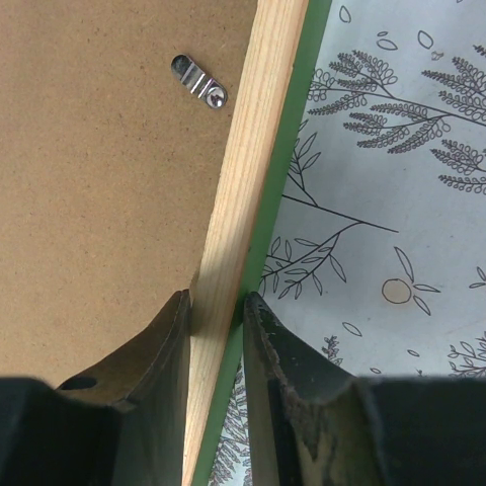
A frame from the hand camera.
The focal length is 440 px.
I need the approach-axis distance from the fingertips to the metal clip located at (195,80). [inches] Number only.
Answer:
2.0
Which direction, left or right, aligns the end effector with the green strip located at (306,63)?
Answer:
right
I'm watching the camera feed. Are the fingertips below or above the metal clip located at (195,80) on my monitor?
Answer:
Below
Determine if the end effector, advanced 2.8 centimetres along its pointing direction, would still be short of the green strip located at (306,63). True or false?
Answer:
True
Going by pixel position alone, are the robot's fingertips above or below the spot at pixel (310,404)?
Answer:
Above
